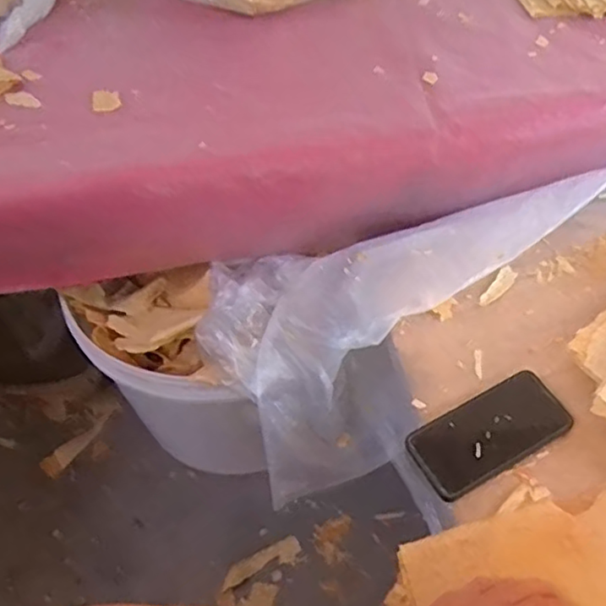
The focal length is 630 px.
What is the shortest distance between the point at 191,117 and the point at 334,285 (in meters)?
0.288

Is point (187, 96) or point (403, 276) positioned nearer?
point (403, 276)

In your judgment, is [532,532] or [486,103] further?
[486,103]

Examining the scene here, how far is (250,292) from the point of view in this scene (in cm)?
70.0

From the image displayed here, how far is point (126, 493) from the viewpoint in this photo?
112.5cm

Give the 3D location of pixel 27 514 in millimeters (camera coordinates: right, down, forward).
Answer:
(-493, 379, 1130)

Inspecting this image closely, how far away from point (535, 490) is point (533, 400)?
9.5 cm

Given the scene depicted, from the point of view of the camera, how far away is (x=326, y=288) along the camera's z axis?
2.500 ft

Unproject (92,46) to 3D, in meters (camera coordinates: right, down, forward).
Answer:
(-0.307, -0.375, 0.925)

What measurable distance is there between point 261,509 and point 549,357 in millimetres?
635

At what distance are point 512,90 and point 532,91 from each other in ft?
0.080

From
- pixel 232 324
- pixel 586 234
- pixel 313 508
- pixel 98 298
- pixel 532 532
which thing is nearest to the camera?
pixel 532 532

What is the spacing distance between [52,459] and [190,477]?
0.269m

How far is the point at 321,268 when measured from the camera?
0.775 metres

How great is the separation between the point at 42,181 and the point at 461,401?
1.689 feet

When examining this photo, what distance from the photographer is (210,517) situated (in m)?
1.105

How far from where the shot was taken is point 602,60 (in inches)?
31.51

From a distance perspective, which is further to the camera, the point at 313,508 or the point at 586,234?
the point at 313,508

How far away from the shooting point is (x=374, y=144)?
2.443 ft

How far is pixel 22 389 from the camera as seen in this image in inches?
48.99

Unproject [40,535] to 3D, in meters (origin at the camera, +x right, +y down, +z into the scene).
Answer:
(-0.456, 0.406, 1.100)

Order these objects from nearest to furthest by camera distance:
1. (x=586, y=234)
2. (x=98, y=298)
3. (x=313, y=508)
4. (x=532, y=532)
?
1. (x=532, y=532)
2. (x=586, y=234)
3. (x=98, y=298)
4. (x=313, y=508)

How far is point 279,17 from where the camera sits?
0.886 meters
